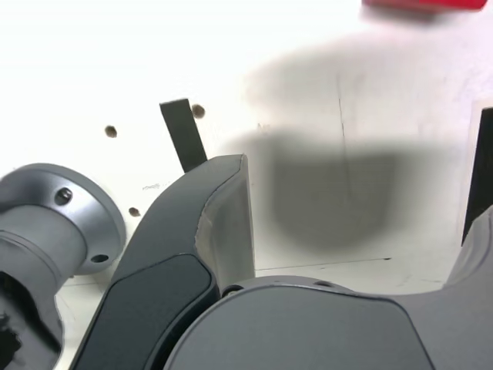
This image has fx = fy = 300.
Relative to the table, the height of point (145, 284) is 140 mm.
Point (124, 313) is 147 mm above the table.
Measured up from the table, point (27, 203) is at 24 mm.
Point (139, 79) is 0 mm above the table.
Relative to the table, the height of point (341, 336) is 153 mm.
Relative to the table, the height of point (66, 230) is 30 mm.
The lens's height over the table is 186 mm.
